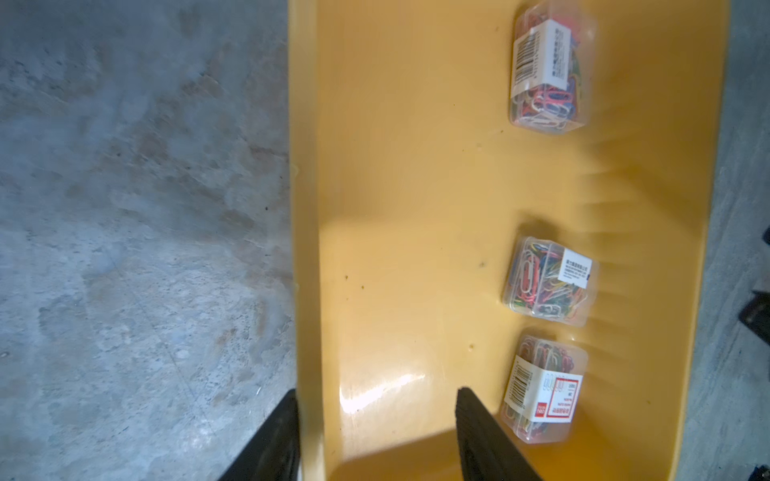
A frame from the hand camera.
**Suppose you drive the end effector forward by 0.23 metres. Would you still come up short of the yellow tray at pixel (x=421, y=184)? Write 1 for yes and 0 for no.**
0

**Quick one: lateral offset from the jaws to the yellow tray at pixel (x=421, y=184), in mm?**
26 millimetres right

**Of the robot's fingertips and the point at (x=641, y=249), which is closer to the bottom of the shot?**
the robot's fingertips

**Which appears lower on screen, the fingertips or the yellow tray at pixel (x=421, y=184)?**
the fingertips

